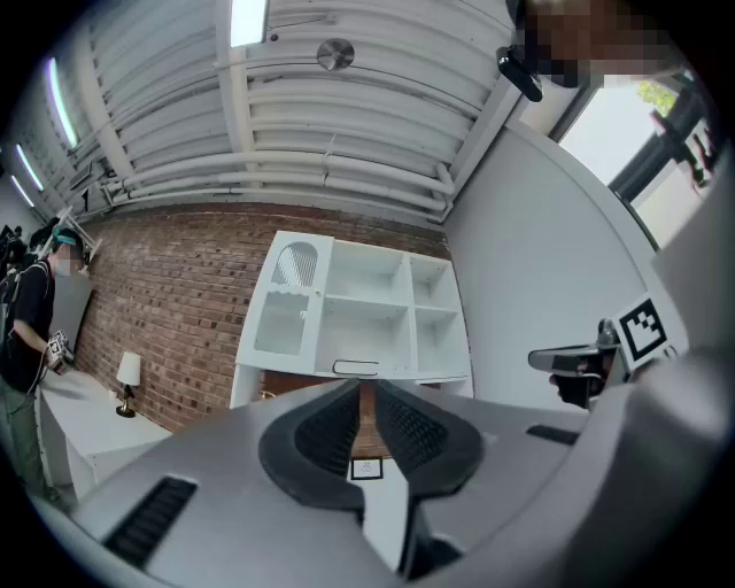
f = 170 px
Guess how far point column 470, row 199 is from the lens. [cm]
about 127.7 cm
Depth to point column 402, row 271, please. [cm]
about 94.0 cm
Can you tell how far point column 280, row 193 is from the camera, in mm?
about 1228 mm
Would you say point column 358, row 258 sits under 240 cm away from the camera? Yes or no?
yes
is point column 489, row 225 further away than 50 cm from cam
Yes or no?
yes
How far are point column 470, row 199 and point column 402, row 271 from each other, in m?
about 1.049 m
